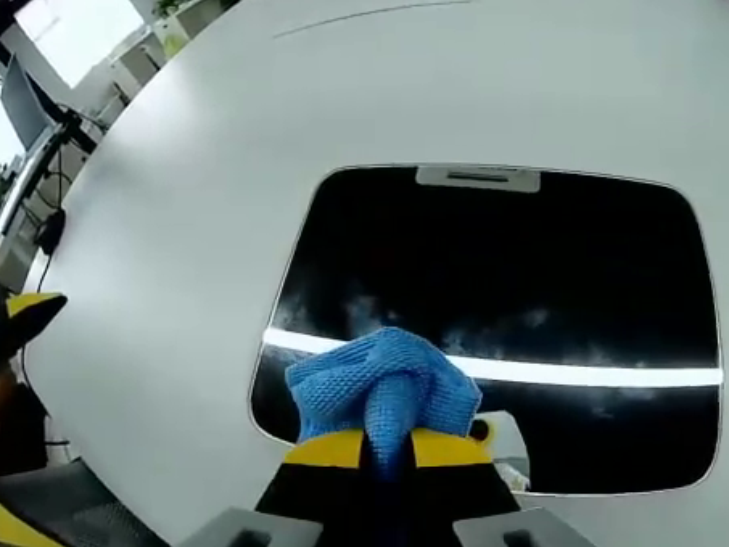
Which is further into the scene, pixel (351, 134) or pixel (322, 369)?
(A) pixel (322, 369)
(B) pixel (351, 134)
B
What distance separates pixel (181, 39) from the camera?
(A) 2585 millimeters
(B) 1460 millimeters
A
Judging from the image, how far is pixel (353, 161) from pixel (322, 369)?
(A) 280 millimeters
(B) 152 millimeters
B
